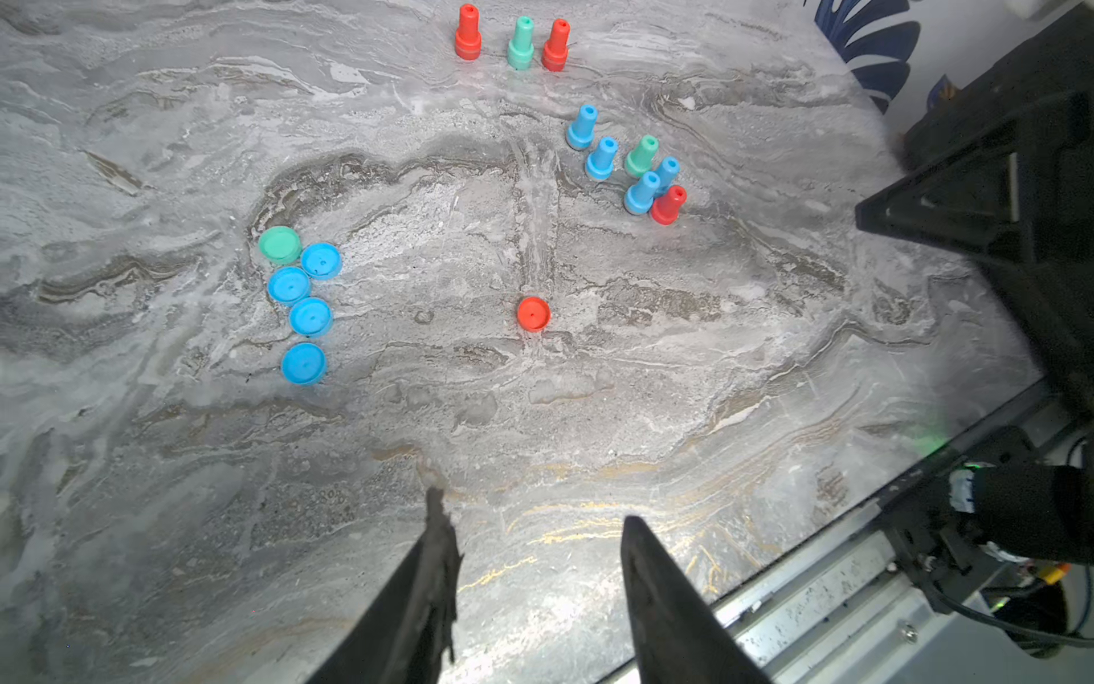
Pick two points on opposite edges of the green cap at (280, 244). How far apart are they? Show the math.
Actual span ~ 2.9 cm
Edges: (269, 228), (292, 263)
Span in the image = sqrt((292 - 269)**2 + (263 - 228)**2) = 42 px
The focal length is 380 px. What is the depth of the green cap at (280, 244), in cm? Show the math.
Distance = focal length * actual span / span in the image = 380 * 2.9 / 42 = 26.2 cm
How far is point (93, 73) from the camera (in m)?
0.299
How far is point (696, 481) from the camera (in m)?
0.291
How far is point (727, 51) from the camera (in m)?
0.483
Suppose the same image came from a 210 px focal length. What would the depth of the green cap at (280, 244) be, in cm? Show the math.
Distance = focal length * actual span / span in the image = 210 * 2.9 / 42 = 14.5 cm
